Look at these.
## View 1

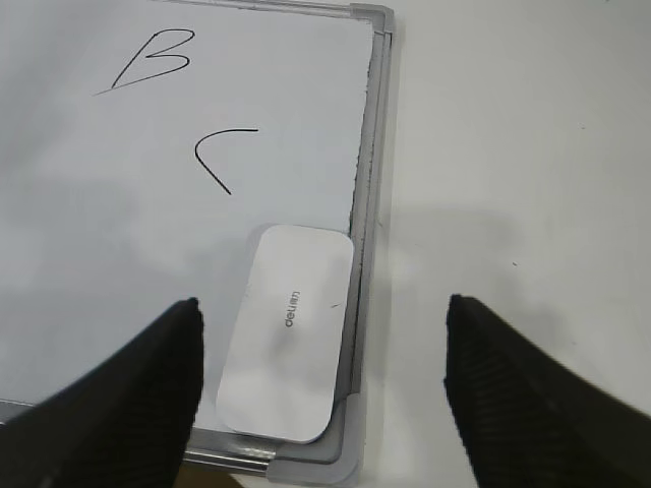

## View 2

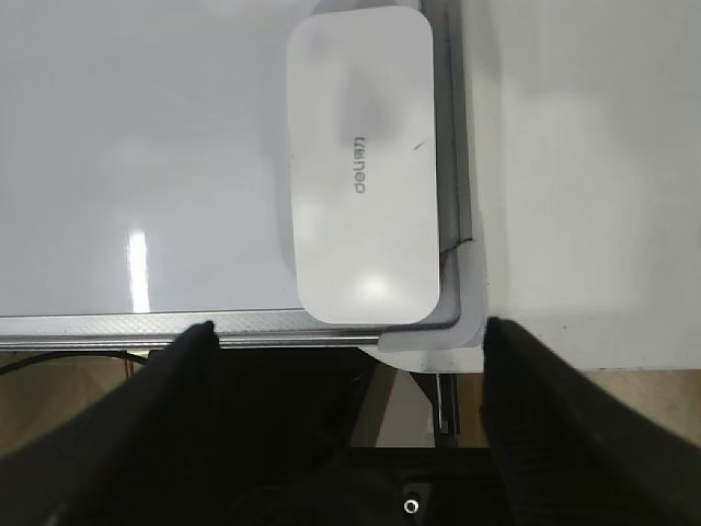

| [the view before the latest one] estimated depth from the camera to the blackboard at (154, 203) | 37.4 cm |
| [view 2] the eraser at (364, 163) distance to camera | 21.7 cm |
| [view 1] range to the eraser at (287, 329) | 28.1 cm |
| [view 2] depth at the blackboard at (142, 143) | 27.0 cm |
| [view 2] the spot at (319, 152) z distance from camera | 22.1 cm |
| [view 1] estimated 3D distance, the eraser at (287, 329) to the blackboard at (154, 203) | 16.0 cm |
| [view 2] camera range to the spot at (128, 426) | 7.8 cm |
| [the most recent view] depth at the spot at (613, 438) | 7.4 cm |
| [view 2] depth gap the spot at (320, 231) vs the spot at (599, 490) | 15.1 cm |
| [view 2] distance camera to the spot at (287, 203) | 25.8 cm |
